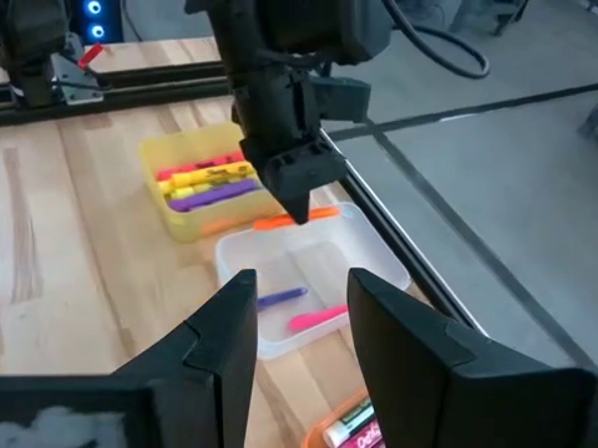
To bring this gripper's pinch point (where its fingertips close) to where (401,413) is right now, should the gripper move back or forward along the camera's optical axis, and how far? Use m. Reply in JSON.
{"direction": "back", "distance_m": 0.028}

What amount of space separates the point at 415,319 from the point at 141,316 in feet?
1.280

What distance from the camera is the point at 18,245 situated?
427mm

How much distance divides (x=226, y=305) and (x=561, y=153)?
115.40 inches

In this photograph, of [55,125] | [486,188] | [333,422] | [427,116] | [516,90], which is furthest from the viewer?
[516,90]

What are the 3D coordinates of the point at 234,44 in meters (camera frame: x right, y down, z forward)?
(-0.047, -0.130, 0.290)

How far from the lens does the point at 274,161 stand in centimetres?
29.3

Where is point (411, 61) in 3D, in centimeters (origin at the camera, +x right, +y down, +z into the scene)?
(78.0, -113.1, 287.2)

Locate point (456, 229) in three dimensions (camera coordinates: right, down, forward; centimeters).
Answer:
(71.1, 2.5, 189.3)

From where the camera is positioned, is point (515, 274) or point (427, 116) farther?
point (427, 116)

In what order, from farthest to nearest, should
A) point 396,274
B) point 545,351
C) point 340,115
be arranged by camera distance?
point 545,351
point 396,274
point 340,115

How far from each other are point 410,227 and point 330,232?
1.386 m

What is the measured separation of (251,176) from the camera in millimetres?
544

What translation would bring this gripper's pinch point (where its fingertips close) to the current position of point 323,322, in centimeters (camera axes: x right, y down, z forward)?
(2.1, 8.6, 32.1)

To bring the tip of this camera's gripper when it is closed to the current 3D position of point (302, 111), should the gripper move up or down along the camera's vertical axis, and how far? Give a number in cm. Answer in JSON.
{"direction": "up", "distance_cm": 10.9}

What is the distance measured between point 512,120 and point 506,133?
0.662ft

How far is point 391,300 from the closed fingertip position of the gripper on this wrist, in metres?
0.026

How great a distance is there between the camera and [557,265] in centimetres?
189.3

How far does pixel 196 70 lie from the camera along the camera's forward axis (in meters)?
0.684

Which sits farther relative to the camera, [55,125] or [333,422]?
[55,125]

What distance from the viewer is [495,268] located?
1794 mm

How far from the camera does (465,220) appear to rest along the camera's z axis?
76.51 inches

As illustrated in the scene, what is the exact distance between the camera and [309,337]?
43.5 cm

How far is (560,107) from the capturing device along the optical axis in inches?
114.17

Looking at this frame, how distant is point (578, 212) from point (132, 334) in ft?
7.883

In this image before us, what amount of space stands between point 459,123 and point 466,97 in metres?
0.343
